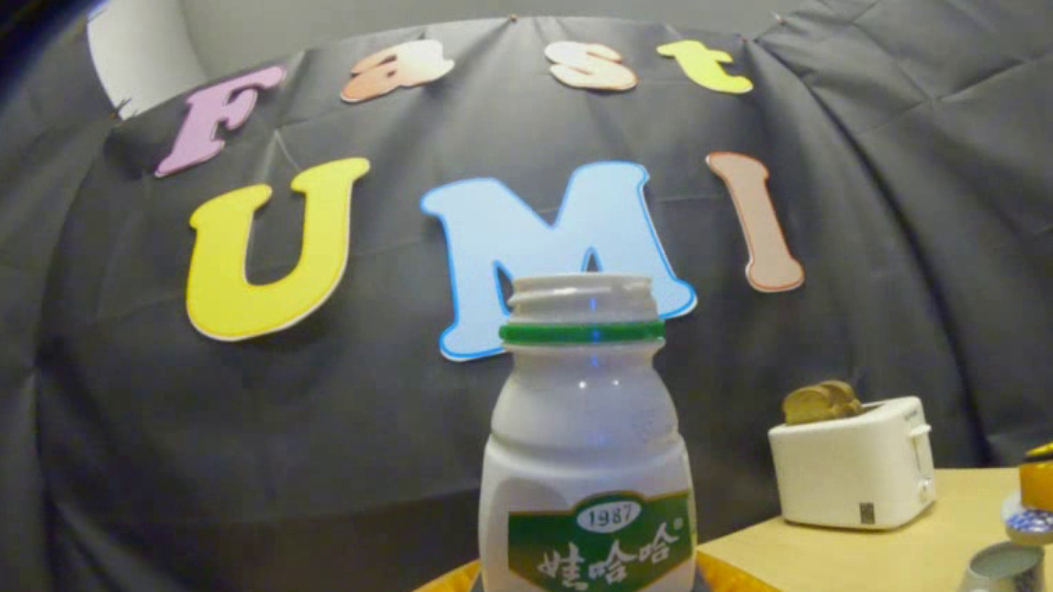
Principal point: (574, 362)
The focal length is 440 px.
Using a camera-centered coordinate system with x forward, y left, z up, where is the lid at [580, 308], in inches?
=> (3.7, 0.0, 0.5)
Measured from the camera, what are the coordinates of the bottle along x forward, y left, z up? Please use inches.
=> (3.5, -0.1, -1.2)
